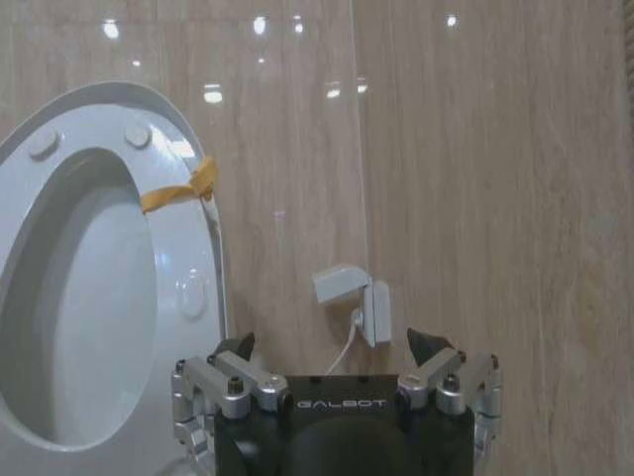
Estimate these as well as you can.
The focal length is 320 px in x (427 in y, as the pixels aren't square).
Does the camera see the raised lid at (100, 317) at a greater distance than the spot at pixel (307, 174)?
No.
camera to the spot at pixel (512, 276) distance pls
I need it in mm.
About 329 millimetres.
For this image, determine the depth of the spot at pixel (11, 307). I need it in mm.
About 410 millimetres.
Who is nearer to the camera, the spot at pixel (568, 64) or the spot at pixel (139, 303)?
The spot at pixel (568, 64).
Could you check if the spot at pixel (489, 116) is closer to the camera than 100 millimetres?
No.
